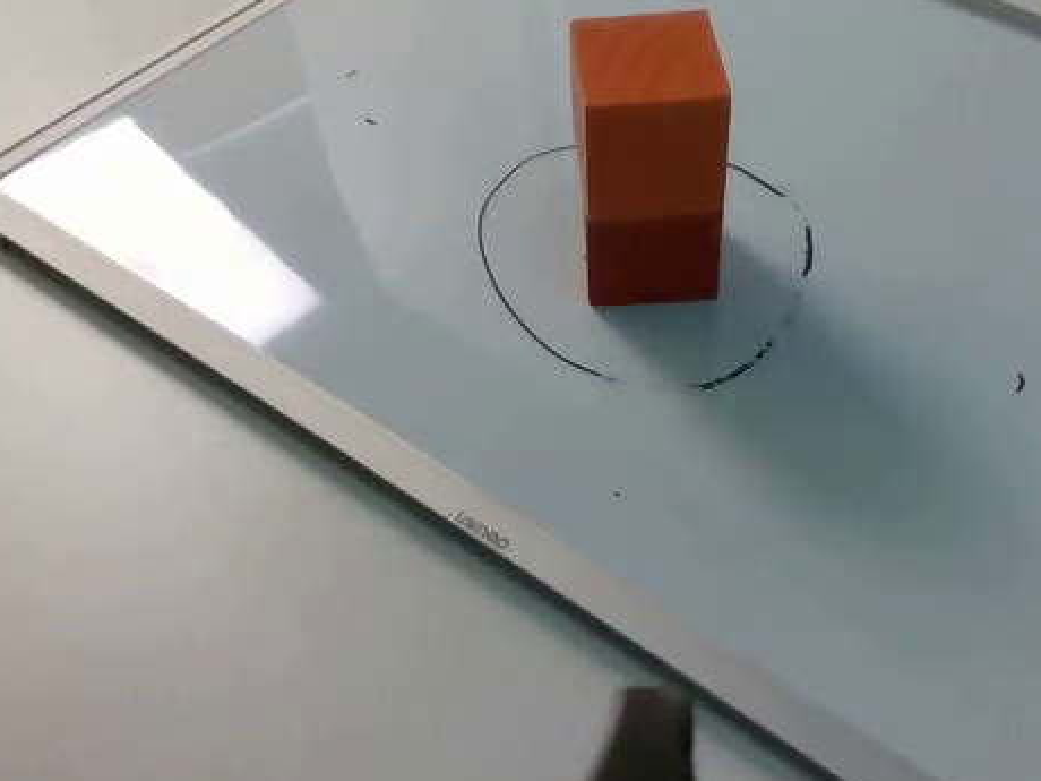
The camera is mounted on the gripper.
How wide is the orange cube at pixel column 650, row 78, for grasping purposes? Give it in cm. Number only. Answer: 5.1
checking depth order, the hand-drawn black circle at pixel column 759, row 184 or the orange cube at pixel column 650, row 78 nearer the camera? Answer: orange cube
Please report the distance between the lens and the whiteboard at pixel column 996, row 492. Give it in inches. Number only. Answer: 18.7
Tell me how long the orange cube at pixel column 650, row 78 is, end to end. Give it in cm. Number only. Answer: 10.5
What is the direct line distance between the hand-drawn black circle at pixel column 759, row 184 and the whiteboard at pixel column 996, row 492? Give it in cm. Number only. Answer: 17.8
